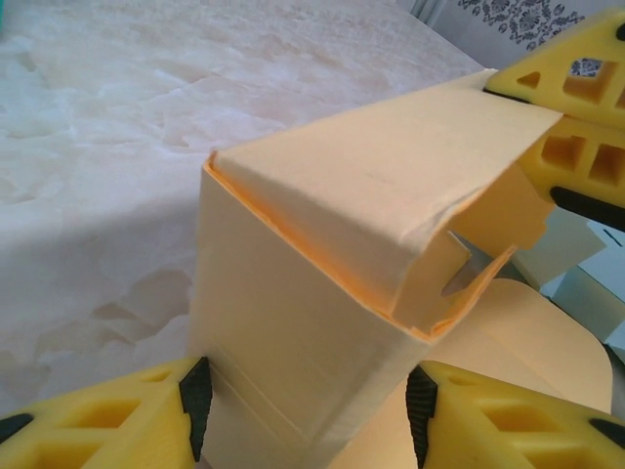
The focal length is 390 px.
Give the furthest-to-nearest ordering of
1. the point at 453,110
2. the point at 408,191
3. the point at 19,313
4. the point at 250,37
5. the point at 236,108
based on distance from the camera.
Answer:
the point at 250,37 → the point at 236,108 → the point at 19,313 → the point at 453,110 → the point at 408,191

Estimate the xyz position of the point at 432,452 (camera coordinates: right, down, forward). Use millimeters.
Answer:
(26, 44, 78)

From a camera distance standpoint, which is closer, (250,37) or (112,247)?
(112,247)

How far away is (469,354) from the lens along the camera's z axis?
0.194 meters

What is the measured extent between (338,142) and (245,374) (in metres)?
0.052

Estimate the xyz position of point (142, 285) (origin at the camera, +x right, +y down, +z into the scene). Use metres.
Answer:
(-0.068, 0.020, 0.159)

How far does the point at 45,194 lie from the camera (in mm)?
172

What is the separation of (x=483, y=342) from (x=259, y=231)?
0.183 m

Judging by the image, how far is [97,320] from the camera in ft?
0.471

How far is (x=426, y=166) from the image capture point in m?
0.064

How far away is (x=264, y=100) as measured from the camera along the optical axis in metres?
0.294

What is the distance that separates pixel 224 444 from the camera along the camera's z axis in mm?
106

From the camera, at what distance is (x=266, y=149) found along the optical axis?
6.5 centimetres

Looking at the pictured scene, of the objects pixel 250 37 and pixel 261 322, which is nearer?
pixel 261 322

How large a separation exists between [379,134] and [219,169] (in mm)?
32

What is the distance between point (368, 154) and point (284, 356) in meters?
0.039

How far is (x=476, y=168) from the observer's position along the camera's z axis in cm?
6.6

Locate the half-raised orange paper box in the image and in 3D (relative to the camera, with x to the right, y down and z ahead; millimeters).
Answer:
(371,186), at (10, -8, 57)
